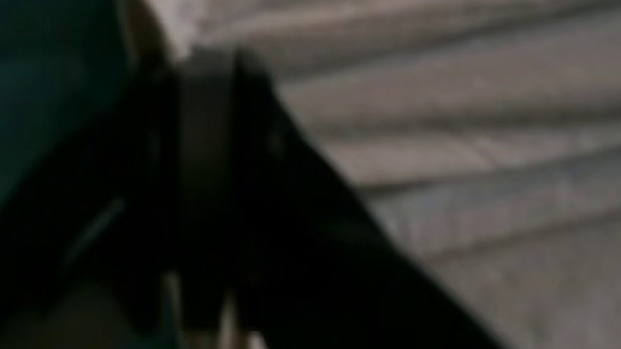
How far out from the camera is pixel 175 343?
15.9cm

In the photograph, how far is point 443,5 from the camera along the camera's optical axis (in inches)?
5.55

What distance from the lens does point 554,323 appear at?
0.174 m

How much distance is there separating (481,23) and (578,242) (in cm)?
6.1

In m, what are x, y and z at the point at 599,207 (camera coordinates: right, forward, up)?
(0.067, 0.170, -0.008)

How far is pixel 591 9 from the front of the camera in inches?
5.95

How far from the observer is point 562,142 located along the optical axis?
0.160 metres

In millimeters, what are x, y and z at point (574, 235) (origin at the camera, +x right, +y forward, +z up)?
(62, 170, -14)

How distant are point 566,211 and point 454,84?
0.045 meters

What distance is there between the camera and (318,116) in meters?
0.140

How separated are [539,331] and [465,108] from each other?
6.2cm

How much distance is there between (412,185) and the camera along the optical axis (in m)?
0.152

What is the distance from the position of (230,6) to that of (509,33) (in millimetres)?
61

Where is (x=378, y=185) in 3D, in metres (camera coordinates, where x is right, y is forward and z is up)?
(0.014, 0.149, -0.002)

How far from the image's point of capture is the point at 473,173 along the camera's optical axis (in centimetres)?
15.6

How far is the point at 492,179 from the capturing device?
15.8 cm
